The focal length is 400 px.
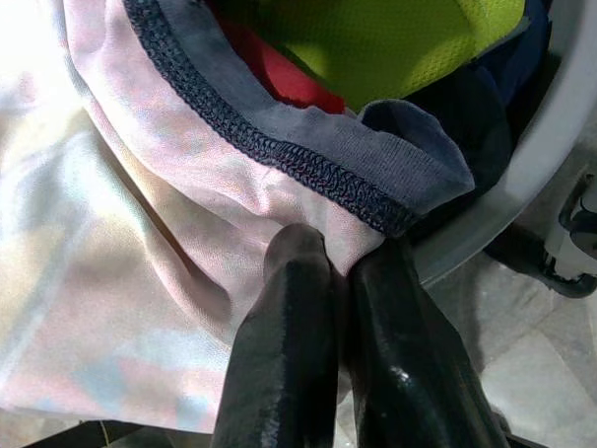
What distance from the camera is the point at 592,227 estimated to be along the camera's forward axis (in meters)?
0.36

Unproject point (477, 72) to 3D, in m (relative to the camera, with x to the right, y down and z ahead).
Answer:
(0.070, -0.059, 0.154)

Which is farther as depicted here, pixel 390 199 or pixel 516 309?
pixel 516 309

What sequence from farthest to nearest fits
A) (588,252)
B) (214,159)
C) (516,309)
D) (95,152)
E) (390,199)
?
(516,309) > (588,252) > (95,152) > (214,159) > (390,199)

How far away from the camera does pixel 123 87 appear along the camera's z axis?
0.340 feet

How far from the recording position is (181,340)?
0.11m

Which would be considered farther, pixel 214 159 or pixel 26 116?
pixel 26 116

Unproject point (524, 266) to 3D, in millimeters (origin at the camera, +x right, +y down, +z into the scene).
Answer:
(362, 69, 629)

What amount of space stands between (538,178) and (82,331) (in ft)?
0.52

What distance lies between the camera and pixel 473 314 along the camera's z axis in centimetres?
64.0

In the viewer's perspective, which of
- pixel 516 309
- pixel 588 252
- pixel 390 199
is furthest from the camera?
pixel 516 309

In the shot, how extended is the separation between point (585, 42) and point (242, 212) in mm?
144

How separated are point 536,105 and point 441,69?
5.0 centimetres

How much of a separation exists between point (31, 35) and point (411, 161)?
134mm

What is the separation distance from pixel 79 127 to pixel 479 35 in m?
0.14

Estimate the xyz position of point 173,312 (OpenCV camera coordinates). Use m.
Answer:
(-0.036, 0.025, 0.114)

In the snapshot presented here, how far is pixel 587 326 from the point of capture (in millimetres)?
621

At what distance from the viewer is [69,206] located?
0.391 feet

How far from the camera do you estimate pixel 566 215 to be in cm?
39.7

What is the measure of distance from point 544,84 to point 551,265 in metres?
0.56

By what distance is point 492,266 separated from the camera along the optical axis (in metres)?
0.65

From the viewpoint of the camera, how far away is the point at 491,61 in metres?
0.16

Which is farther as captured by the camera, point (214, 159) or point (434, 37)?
point (434, 37)
